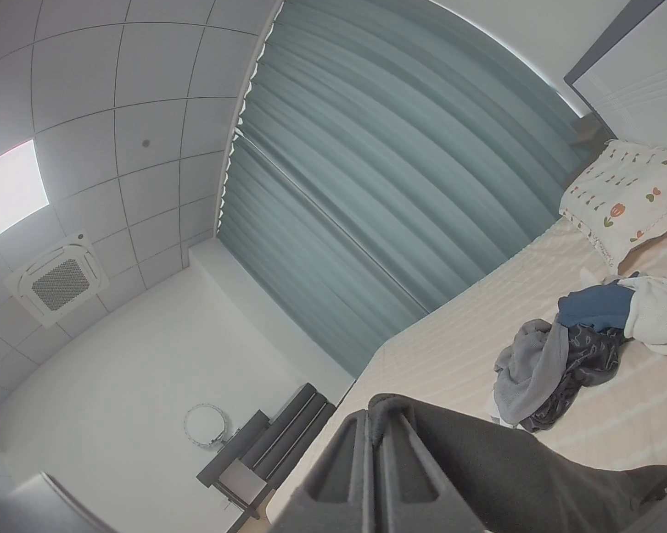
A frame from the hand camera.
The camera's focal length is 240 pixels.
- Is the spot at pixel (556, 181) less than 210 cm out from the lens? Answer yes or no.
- yes
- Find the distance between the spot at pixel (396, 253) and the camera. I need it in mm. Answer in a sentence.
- In this image, the depth of the spot at pixel (396, 253) is roughly 1847 mm.
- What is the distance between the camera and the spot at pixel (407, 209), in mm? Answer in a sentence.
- The distance from the camera to the spot at pixel (407, 209) is 1635 mm.
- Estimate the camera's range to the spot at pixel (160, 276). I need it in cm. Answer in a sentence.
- From where the picture was taken, the spot at pixel (160, 276) is about 297.8 cm away.
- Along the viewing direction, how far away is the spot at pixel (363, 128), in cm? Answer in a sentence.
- The spot at pixel (363, 128) appears at a camera distance of 155.8 cm.
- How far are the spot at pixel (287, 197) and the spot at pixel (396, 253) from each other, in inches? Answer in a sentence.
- A straight line from the spot at pixel (287, 197) to the spot at pixel (396, 253) would be 46.2 in long.
